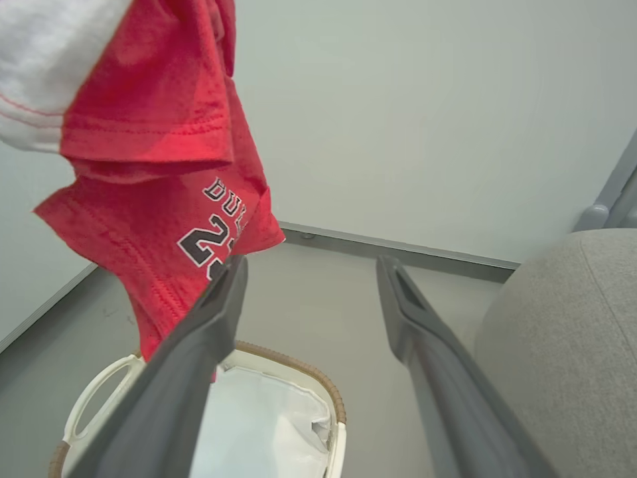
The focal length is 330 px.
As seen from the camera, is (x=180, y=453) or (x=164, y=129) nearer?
(x=180, y=453)

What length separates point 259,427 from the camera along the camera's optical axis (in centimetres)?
44.2

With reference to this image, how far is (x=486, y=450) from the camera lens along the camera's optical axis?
0.055 metres

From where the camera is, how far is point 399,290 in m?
0.092

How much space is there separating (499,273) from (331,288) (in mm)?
390

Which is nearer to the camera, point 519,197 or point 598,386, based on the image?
point 598,386

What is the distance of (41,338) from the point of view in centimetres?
60.1

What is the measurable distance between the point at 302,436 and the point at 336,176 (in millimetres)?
469

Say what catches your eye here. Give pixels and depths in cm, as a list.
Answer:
- basket (300, 364): 41.5 cm
- white liner (261, 432): 43.8 cm

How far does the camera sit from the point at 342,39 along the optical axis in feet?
1.731

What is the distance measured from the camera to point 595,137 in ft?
1.718

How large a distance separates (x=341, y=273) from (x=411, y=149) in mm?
311

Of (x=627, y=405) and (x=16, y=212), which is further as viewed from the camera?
(x=16, y=212)

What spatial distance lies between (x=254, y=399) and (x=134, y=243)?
378 mm

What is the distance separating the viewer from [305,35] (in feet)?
1.759

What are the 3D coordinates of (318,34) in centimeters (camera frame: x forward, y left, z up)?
(53.2, 0.0, 33.8)

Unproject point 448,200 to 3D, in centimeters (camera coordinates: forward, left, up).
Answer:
(64.8, -25.3, 7.4)

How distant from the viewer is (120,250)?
14.9 centimetres
